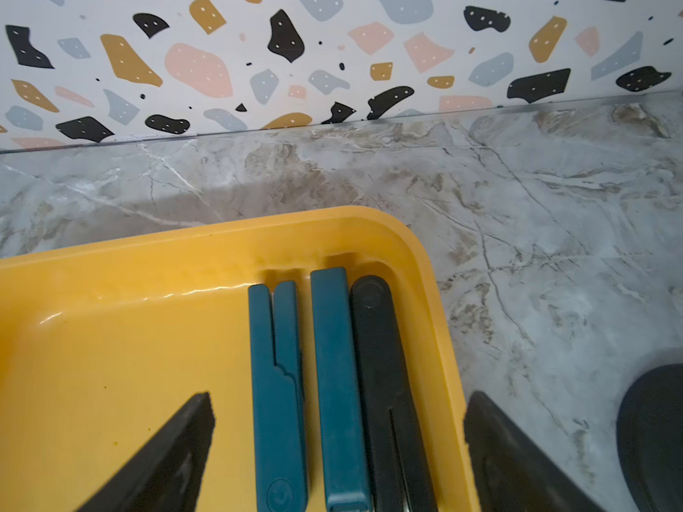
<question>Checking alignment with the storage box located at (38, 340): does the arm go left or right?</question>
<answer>left</answer>
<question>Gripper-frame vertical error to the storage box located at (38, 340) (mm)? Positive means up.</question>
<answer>-117</answer>
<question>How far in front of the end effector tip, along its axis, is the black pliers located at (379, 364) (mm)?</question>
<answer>93</answer>
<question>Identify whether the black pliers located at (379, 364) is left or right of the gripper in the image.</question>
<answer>right</answer>
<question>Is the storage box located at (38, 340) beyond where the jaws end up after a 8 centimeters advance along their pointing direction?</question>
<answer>Yes.</answer>
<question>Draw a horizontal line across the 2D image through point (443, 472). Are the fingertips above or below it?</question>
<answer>Above.</answer>
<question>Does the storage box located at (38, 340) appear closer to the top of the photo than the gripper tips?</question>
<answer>Yes.</answer>
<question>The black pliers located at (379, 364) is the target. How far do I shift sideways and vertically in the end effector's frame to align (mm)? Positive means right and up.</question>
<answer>26, -86</answer>
